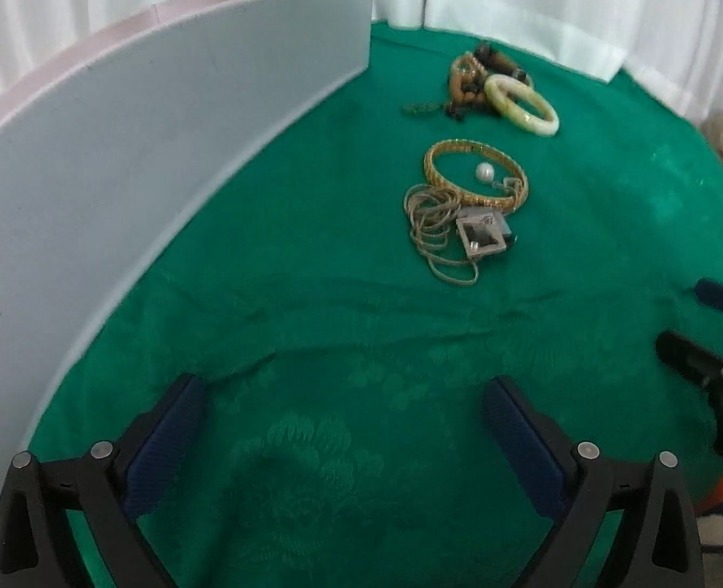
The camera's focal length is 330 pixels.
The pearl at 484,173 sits 184 millimetres from the camera.
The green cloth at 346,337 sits 126 millimetres from the camera.
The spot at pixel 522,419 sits 81 millimetres from the camera.
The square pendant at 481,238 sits 152 millimetres from the camera.
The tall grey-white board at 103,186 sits 94 millimetres from the camera.
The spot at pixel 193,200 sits 152 millimetres from the camera.
